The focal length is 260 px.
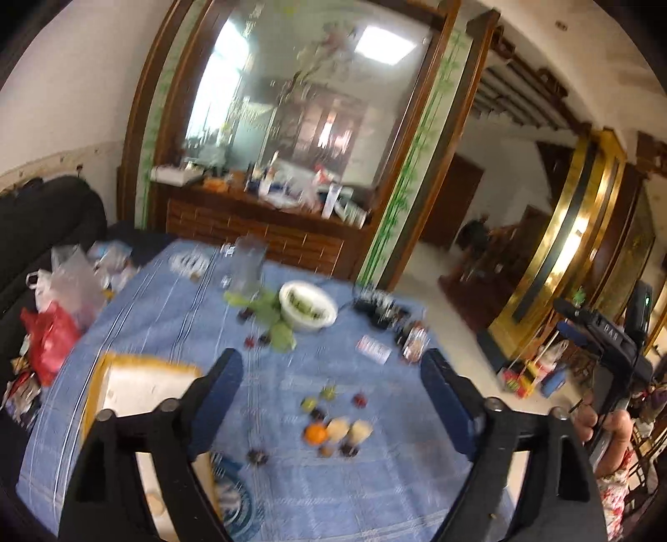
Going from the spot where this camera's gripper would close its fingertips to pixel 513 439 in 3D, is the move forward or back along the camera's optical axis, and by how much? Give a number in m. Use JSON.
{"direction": "back", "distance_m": 0.081}

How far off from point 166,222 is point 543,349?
318.8 centimetres

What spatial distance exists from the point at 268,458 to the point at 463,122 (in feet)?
5.101

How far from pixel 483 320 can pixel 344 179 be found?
91.90 inches

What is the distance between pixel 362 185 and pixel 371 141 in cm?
26.4

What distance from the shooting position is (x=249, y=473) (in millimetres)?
282

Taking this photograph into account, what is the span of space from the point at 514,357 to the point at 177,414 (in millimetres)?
2582

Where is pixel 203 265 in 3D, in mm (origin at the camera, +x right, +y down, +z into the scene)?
(-371, -45, 671)

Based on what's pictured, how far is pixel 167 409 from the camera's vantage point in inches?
2.52

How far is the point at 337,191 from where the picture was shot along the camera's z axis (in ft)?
3.908

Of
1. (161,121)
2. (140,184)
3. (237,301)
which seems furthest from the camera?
(140,184)

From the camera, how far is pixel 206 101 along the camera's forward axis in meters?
1.057

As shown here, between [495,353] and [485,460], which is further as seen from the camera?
[495,353]

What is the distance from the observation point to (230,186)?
1.161 metres

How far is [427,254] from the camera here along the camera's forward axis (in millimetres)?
4454

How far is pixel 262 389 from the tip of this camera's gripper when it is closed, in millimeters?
352

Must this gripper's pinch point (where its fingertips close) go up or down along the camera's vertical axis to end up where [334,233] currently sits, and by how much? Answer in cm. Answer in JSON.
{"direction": "up", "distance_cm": 27.6}

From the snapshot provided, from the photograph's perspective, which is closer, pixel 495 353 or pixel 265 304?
pixel 265 304

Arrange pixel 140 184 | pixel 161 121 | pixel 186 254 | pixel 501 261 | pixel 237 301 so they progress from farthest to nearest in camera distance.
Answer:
pixel 501 261
pixel 140 184
pixel 161 121
pixel 186 254
pixel 237 301

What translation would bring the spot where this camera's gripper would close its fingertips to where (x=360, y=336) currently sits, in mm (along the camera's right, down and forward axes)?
(76, 112, 530)

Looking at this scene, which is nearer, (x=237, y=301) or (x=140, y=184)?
(x=237, y=301)

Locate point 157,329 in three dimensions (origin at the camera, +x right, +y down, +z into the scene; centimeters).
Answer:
(-35.9, 9.9, 43.2)

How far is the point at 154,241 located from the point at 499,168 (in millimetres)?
5206

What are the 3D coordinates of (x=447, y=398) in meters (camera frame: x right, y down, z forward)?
(0.043, 0.044, 0.081)

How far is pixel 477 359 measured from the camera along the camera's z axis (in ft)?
6.867

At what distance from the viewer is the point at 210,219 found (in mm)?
1170

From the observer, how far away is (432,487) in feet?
1.059
